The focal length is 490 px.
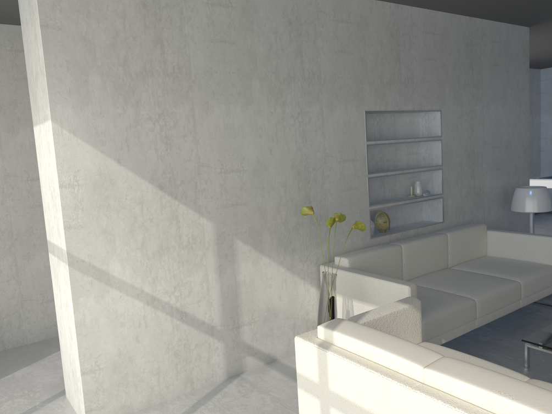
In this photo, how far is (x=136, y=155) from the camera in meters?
2.68

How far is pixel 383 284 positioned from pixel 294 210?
79 cm

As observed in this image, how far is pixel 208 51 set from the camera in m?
2.89

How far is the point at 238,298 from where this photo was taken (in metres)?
3.12

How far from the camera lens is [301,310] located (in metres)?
3.43

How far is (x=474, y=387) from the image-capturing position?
1528mm

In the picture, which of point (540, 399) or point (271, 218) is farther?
point (271, 218)

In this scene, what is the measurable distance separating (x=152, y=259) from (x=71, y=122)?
2.80 feet

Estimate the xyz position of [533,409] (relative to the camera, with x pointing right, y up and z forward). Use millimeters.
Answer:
(733, -576, 1382)

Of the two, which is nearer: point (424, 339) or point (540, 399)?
point (540, 399)

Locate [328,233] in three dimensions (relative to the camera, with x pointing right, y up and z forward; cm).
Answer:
(38, -19, 353)

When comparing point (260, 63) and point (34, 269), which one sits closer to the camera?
point (260, 63)

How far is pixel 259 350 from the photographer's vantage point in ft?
10.6

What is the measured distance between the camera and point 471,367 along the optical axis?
1.64m

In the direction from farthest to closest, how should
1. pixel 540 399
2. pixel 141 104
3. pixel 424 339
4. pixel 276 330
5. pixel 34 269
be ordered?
pixel 34 269
pixel 276 330
pixel 424 339
pixel 141 104
pixel 540 399

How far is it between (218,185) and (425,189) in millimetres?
2238

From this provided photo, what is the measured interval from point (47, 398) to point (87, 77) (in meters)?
1.95

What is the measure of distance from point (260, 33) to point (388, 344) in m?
2.11

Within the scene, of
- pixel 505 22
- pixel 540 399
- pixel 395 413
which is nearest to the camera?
pixel 540 399

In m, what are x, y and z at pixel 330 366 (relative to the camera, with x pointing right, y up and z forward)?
(0.22, -0.66, 2.00)

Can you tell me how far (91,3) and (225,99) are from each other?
0.89m

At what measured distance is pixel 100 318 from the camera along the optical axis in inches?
103

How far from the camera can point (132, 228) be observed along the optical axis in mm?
2690
